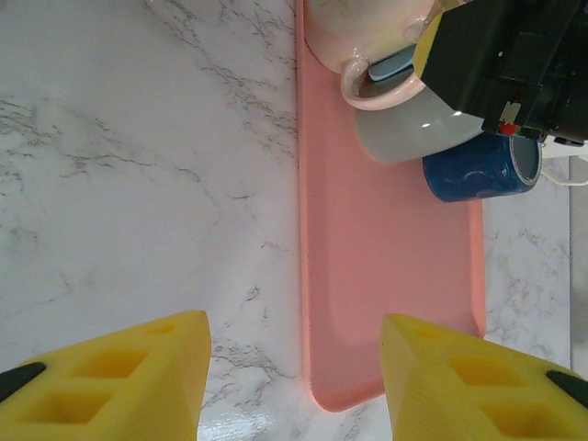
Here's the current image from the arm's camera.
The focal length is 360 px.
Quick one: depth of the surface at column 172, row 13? ~23.8 cm
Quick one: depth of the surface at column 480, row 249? ~43.3 cm
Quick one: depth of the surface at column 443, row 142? ~29.3 cm
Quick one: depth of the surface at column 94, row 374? ~6.8 cm
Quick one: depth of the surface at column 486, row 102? ~18.3 cm
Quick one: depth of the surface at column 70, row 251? ~19.9 cm
